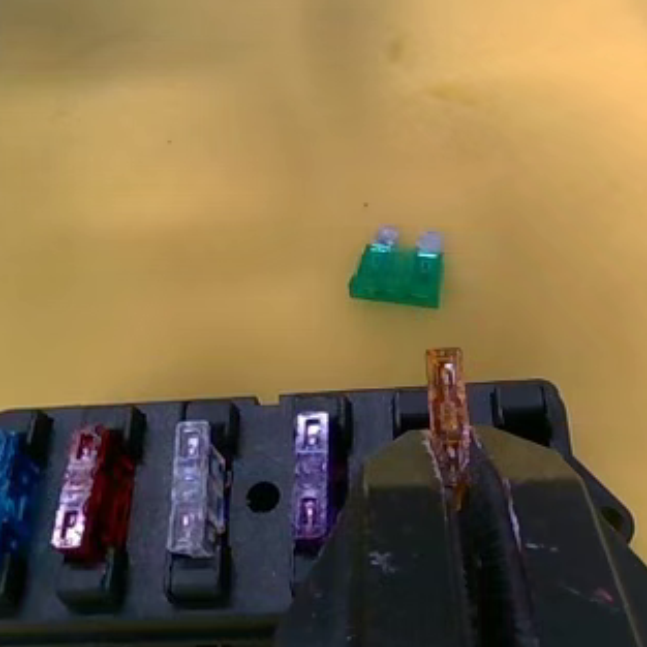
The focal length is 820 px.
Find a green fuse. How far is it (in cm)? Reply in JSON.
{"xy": [393, 273], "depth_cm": 16.2}
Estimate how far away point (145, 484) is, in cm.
12.6
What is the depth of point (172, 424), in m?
0.13
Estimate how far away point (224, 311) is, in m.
0.16
